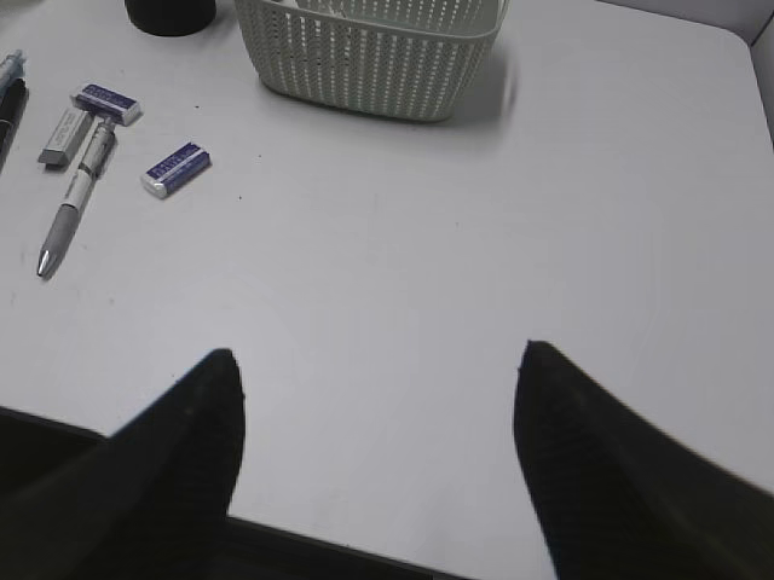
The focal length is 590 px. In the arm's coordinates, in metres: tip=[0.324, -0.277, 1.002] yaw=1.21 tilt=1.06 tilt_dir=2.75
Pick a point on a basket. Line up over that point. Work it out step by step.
Basket: pixel (376, 54)
Going straight down, the gripper lands at: (353, 578)
Offset right in the picture ≈ 0.010 m
Offset up in the picture ≈ 0.332 m
Picture right, in the arm's axes = (cos(yaw), sin(yaw)) = (cos(1.21), sin(1.21)) = (0.353, 0.936)
Picture up, in the arm's axes = (-sin(yaw), cos(yaw)) = (-0.936, 0.353)
Move = offset right × picture right + offset up × picture up = 0.010 × (0.353, 0.936) + 0.332 × (-0.936, 0.353) = (-0.307, 0.127) m
Goal = tip + move = (0.324, -0.277) + (-0.307, 0.127) = (0.017, -0.150) m
Distance to move = √((-0.307)² + 0.127²) = 0.332 m
Lined up before moving (within 0.02 m)? 0.332 ≥ 0.02, so no
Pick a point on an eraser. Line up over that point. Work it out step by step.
Eraser: pixel (177, 170)
Going straight down, the gripper lands at: (353, 578)
Offset right in the picture ≈ -0.130 m
Offset up in the picture ≈ 0.260 m
Picture right, in the arm's axes = (cos(yaw), sin(yaw)) = (cos(1.21), sin(1.21)) = (0.353, 0.936)
Picture up, in the arm's axes = (-sin(yaw), cos(yaw)) = (-0.936, 0.353)
Move = offset right × picture right + offset up × picture up = -0.130 × (0.353, 0.936) + 0.260 × (-0.936, 0.353) = (-0.289, -0.030) m
Goal = tip + move = (0.324, -0.277) + (-0.289, -0.030) = (0.035, -0.307) m
Distance to move = √((-0.289)² + (-0.030)²) = 0.291 m
Lined up before moving (within 0.02 m)? 0.291 ≥ 0.02, so no
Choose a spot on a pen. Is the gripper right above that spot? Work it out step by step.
Pen: pixel (74, 206)
Going straight down, the gripper lands at: (353, 578)
Offset right in the picture ≈ -0.192 m
Offset up in the picture ≈ 0.226 m
Picture right, in the arm's axes = (cos(yaw), sin(yaw)) = (cos(1.21), sin(1.21)) = (0.353, 0.936)
Picture up, in the arm's axes = (-sin(yaw), cos(yaw)) = (-0.936, 0.353)
Move = offset right × picture right + offset up × picture up = -0.192 × (0.353, 0.936) + 0.226 × (-0.936, 0.353) = (-0.279, -0.100) m
Goal = tip + move = (0.324, -0.277) + (-0.279, -0.100) = (0.045, -0.377) m
Distance to move = √((-0.279)² + (-0.100)²) = 0.296 m
Lined up (within 0.02 m)? 0.296 ≥ 0.02, so no
